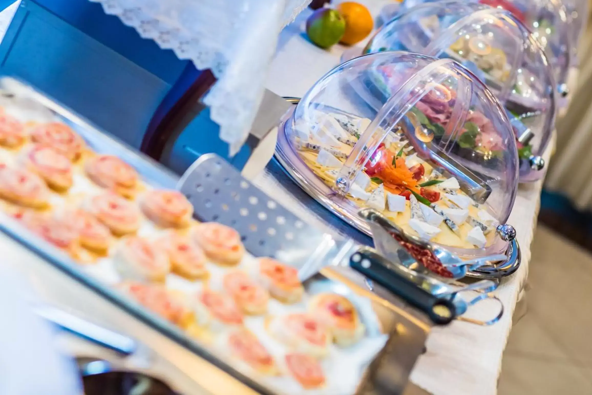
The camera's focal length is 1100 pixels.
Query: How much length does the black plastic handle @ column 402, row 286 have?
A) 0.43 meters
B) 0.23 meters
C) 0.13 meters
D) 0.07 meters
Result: C) 0.13 meters
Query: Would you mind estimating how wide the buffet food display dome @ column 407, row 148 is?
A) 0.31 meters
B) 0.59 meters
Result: A) 0.31 meters
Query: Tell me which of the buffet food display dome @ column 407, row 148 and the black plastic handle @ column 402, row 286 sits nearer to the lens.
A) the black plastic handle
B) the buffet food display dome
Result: A) the black plastic handle
